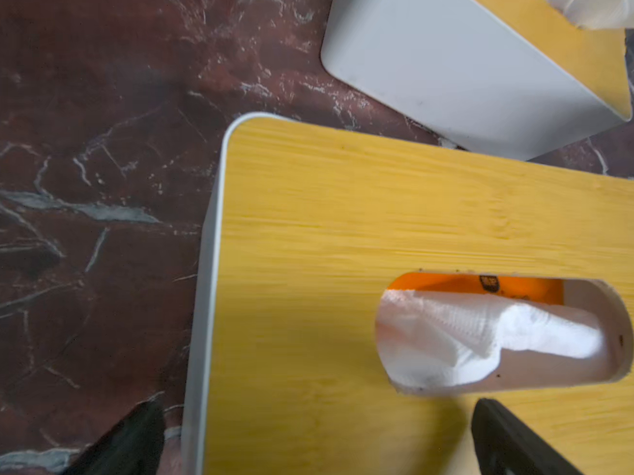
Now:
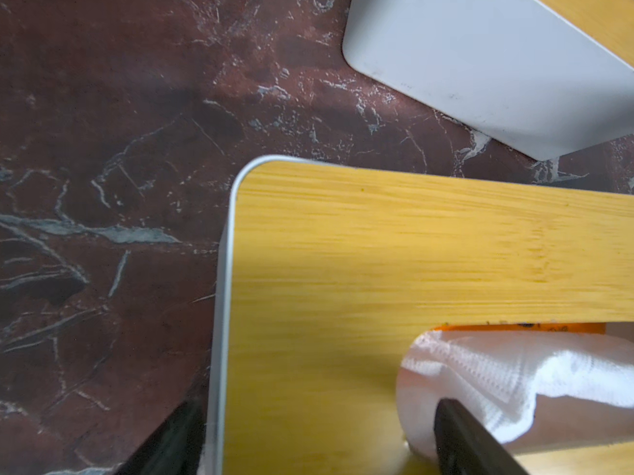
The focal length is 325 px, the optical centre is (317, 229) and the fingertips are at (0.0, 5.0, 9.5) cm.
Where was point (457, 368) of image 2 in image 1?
[430, 319]
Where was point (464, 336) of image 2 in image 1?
[435, 294]
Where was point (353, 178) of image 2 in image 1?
[334, 137]
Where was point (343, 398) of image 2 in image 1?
[327, 331]
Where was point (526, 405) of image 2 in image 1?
[494, 344]
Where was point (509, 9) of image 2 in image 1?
[466, 20]
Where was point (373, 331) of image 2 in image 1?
[355, 271]
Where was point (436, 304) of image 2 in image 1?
[411, 251]
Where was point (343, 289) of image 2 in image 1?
[326, 232]
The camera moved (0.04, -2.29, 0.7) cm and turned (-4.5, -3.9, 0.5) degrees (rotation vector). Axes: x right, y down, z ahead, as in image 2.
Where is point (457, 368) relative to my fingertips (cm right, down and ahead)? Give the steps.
In image 1: (430, 319)
Lens distortion: small
With the camera's turn undone = (430, 319) rotated by (4.5, 3.9, -0.5) degrees = (454, 293)
Parallax in y = 293 - 368 = -75 px
Pixels from centre = 293 - 229 = 64 px
Depth = (focal length * move down - pixels from centre * move ahead) / parallax = (325 * (-2.29) - 64 * 0.7) / (-75) = (-744.25 - 44.8) / (-75) = -789.05 / (-75) = 10.5 cm
Right of the camera ~ 4.5 cm
Down from the camera ~ 4.2 cm
Offset = (right, down, depth) - fingertips = (4.5, 4.2, 10.5) - (0.0, 5.0, 9.5) = (4.5, -0.8, 1.0) cm
Between the fingers? maybe
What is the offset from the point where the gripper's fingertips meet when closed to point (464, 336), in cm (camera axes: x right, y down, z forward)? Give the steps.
In image 1: (435, 294)
Lens distortion: small
With the camera's turn undone = (435, 294) rotated by (4.5, 3.9, -0.5) degrees = (460, 268)
Parallax in y = 268 - 336 = -68 px
Pixels from centre = 268 - 229 = 39 px
Depth = (focal length * move down - pixels from centre * move ahead) / parallax = (325 * (-2.29) - 39 * 0.7) / (-68) = (-744.25 - 27.3) / (-68) = -771.55 / (-68) = 11.3 cm
Right of the camera ~ 5.1 cm
Down from the camera ~ 3.5 cm
Offset = (right, down, depth) - fingertips = (5.1, 3.5, 11.3) - (0.0, 5.0, 9.5) = (5.1, -1.5, 1.8) cm
Between the fingers? no
